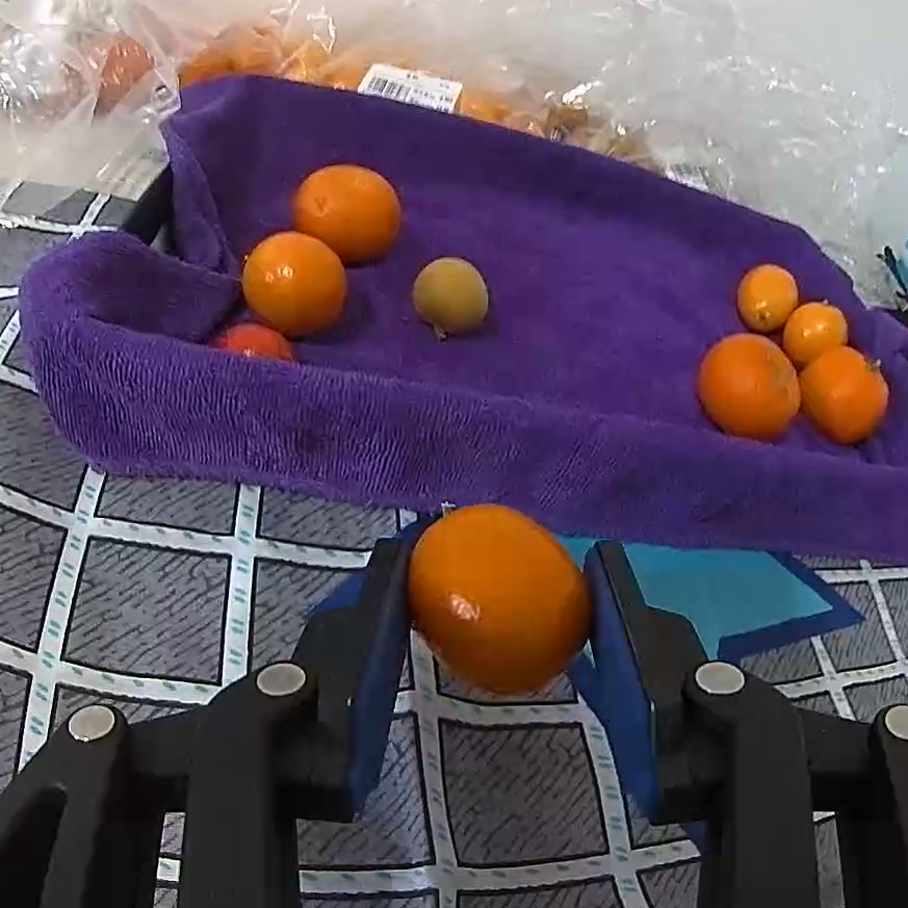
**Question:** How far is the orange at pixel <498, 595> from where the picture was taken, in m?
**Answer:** about 0.101 m

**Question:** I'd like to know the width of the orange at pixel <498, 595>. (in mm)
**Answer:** about 29 mm

